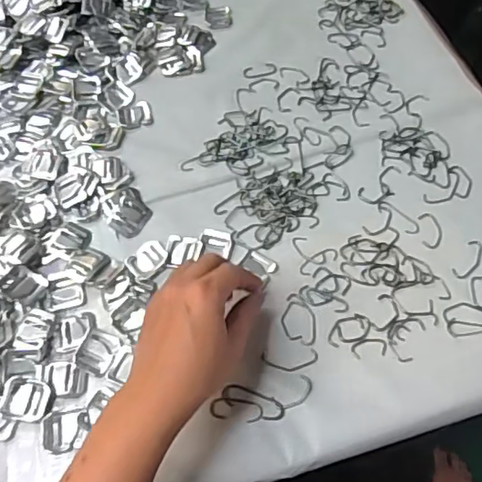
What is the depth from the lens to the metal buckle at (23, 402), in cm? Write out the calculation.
Opposite edges: (1, 399), (54, 399)
Real size across the line of sight ≈ 4.2 cm
Size in pixels = 54 - 1 = 53 px
Focal length ≈ 530 px
Depth = focal length · real size / size in pixels = 530 · 4.2 / 53 = 42.0 cm
